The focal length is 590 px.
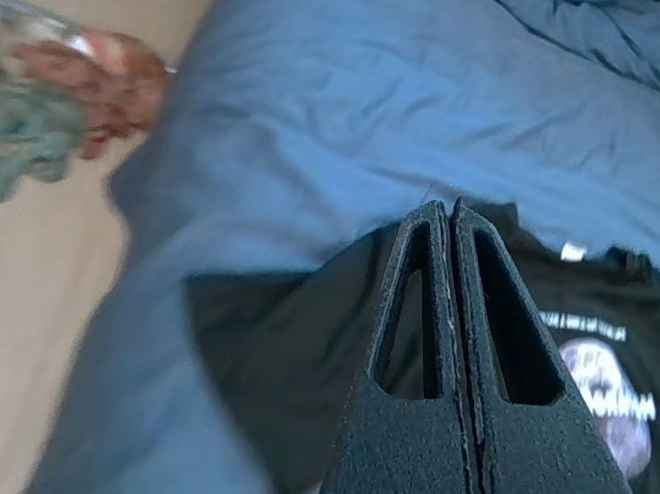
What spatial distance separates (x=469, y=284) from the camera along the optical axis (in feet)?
0.328

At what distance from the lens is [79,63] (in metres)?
1.203

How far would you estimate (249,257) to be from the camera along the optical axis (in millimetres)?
498

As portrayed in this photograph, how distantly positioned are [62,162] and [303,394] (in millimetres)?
887

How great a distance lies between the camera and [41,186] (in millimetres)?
1129

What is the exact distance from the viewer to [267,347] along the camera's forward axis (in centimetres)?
46.2

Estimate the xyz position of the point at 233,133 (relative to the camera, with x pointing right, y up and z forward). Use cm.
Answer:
(-8.9, 10.8, 56.4)

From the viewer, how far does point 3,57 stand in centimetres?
116.4

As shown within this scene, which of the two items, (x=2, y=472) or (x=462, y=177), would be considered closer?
(x=462, y=177)

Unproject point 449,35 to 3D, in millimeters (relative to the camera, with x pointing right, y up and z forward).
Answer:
(167, 296, 799)

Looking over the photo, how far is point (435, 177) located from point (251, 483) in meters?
0.373

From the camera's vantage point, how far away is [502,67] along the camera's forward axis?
2.677 feet

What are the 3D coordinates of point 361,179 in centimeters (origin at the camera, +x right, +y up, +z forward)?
(3.3, 6.9, 59.6)

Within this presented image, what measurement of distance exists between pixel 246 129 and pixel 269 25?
165mm

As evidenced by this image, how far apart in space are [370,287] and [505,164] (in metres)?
0.300

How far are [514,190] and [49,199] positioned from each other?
0.853 m

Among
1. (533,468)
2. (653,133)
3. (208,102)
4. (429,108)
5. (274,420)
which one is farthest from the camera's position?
(653,133)

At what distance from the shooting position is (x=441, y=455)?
7.5 centimetres

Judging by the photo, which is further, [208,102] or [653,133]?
[653,133]

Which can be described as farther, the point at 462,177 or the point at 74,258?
the point at 74,258

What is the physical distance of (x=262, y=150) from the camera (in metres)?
0.556

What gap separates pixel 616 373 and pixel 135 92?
1.055 meters

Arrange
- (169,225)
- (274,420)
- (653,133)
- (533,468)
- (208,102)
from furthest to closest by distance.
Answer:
(653,133) > (208,102) > (169,225) > (274,420) > (533,468)
